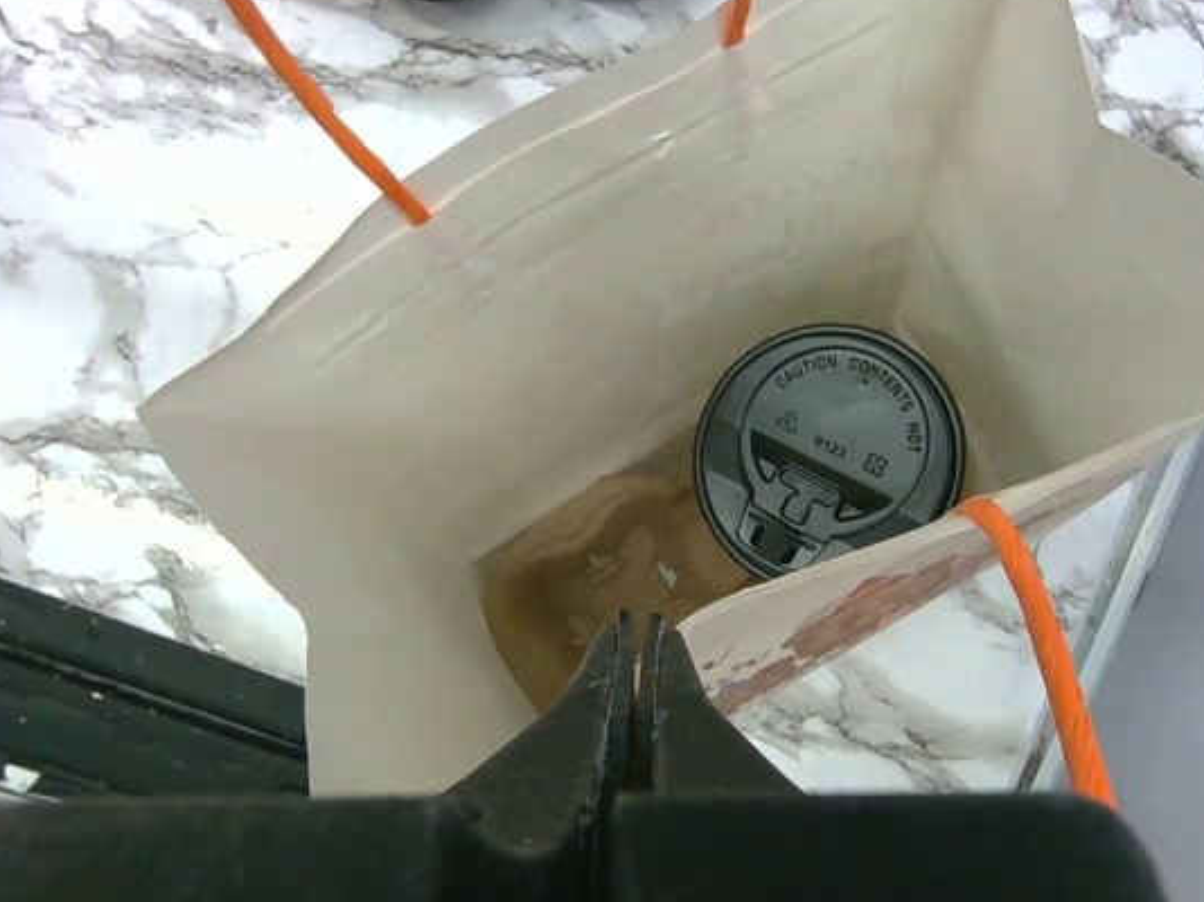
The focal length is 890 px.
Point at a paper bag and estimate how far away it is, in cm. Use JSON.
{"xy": [898, 165], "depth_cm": 24.6}
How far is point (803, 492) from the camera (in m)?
0.28
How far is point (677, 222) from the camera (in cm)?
23.5
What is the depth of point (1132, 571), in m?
0.45
